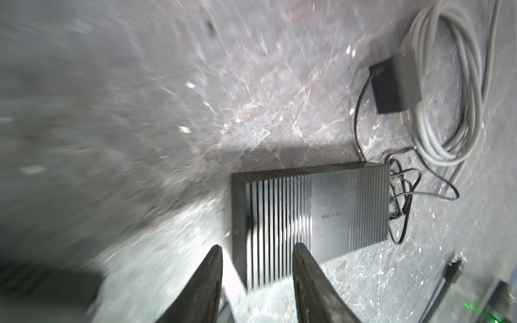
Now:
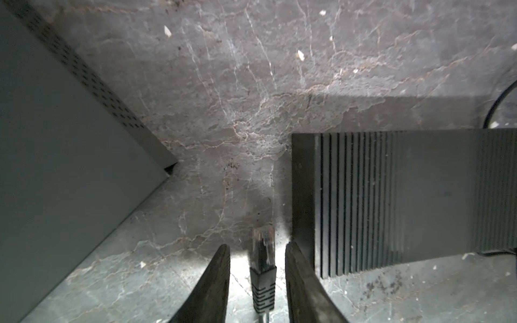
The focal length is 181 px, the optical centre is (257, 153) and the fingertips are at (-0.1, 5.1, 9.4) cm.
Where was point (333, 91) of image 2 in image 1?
[225, 145]
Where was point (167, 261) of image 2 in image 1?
out of view
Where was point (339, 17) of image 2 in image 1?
[207, 83]
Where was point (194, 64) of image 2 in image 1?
[81, 185]
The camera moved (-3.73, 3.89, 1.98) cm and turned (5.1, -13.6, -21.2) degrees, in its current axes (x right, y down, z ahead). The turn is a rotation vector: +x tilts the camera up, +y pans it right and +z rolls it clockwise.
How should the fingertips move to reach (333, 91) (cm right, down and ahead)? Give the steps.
Same point in image 1: (225, 145)
Lens distortion: small
With the camera's turn undone = (225, 145) rotated by (-5.1, 13.6, 21.2) degrees = (269, 158)
Shift in y = 158 - 91 = 67 px
Pixels from centre = 158 - 153 = 5 px
Depth = (focal length · move down - pixels from centre · move ahead) / shift = (181 · 3.89 - 5 · 1.98) / 67 = (704.09 - 9.9) / 67 = 694.19 / 67 = 10.4 cm
Right of the camera ≈ 4.4 cm
Down from the camera ≈ -3.3 cm
From the fingertips = (right, down, depth) - fingertips = (4.4, -3.3, 10.4) - (-0.1, 5.1, 9.4) = (4.5, -8.4, 1.0) cm
Between the fingers? no
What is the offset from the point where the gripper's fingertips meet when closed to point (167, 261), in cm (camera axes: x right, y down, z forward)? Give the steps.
Same point in image 1: out of view, so can't triangulate
Depth by eye ≈ 10.1 cm
Right of the camera ≈ -5.0 cm
Down from the camera ≈ 5.6 cm
From the fingertips = (right, down, depth) - fingertips = (-5.0, 5.6, 10.1) - (-0.1, 5.1, 9.4) = (-4.9, 0.5, 0.7) cm
Between the fingers? maybe
